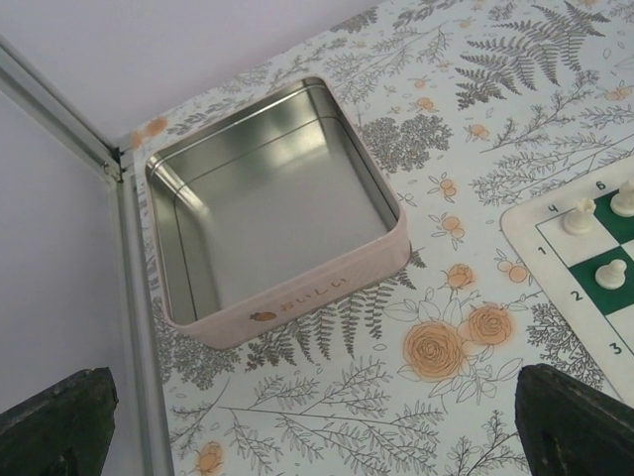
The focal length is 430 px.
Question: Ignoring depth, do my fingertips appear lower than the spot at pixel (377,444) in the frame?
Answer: No.

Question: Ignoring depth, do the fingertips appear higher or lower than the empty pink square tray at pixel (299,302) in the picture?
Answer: The fingertips are lower in the picture.

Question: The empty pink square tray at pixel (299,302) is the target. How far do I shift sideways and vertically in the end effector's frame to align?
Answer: To line the gripper up with the empty pink square tray at pixel (299,302) in its own frame, it should move 0.8 centimeters to the left and 10.3 centimeters down.

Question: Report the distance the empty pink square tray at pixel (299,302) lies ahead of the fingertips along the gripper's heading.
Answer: The gripper's remaining advance to be level with the empty pink square tray at pixel (299,302) is 19.0 centimeters.

